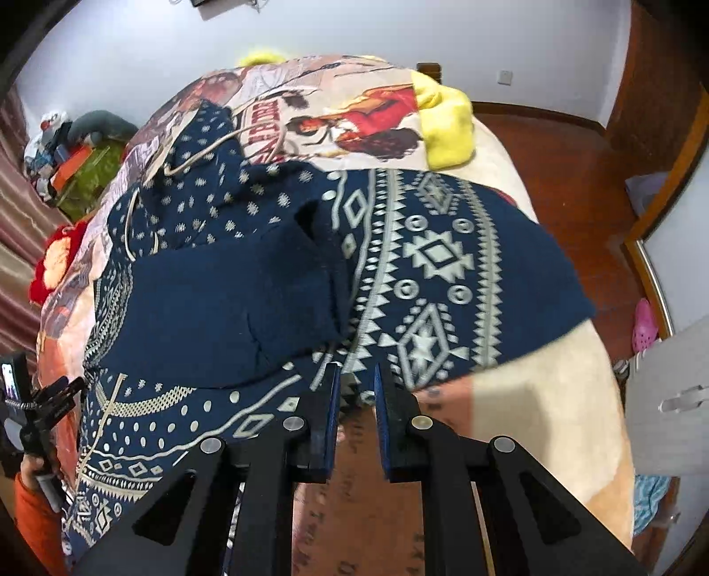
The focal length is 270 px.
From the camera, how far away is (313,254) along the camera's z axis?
0.489ft

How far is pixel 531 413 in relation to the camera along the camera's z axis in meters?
0.12

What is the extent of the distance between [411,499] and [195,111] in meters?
0.49

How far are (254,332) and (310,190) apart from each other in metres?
0.11

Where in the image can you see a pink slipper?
(645, 328)

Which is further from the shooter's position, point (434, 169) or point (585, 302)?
point (434, 169)

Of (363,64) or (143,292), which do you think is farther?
(363,64)

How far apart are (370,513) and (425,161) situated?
0.30m

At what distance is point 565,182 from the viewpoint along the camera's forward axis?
0.91 meters

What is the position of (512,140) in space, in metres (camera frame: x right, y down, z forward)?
(0.806, -0.813, 1.060)

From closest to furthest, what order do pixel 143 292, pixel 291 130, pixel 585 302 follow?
pixel 585 302
pixel 143 292
pixel 291 130

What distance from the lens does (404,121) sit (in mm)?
272

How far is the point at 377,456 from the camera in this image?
0.12m

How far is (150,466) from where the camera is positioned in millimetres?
125

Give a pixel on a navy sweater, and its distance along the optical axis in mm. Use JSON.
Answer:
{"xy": [442, 256], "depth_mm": 153}

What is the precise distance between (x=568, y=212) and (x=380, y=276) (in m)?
1.15

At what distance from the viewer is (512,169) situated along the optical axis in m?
0.33

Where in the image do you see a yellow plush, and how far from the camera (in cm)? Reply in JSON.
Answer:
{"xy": [442, 128], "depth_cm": 27.7}

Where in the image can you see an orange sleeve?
[30, 500]

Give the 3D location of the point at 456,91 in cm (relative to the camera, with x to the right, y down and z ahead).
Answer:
(15.5, -32.2, 31.2)

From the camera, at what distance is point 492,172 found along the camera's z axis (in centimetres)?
30.1
